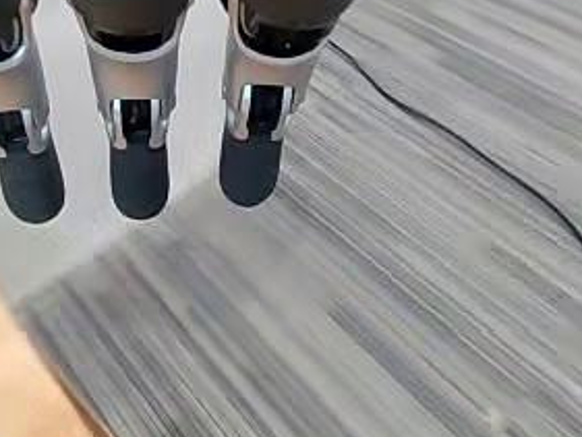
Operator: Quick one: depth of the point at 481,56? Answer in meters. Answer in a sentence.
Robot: The z-distance from the camera to the point at 481,56 is 0.932m.
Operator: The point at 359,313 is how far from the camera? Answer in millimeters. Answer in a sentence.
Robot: The estimated depth of the point at 359,313 from the camera is 772mm.
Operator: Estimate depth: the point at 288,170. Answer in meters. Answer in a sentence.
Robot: The point at 288,170 sits 0.892m from the camera.
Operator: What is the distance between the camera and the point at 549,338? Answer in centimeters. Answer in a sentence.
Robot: Relative to the camera, the point at 549,338 sits at a depth of 72.5cm.
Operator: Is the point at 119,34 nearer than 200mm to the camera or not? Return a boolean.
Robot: true
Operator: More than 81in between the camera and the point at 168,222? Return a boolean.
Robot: false
